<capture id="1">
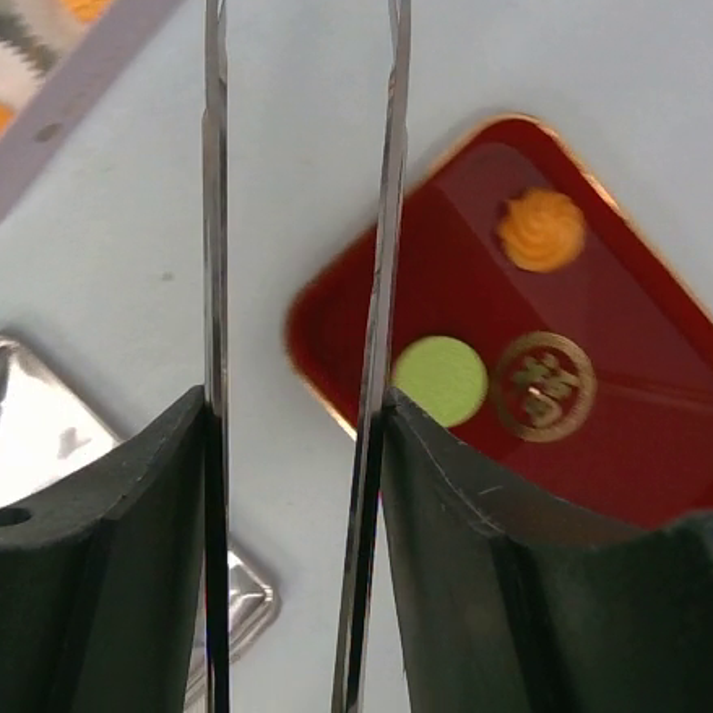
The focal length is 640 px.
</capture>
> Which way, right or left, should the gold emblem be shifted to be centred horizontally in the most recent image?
Left.
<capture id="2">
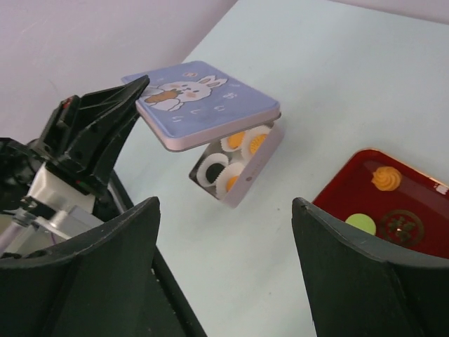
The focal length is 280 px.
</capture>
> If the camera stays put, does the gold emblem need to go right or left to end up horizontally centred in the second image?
Left.
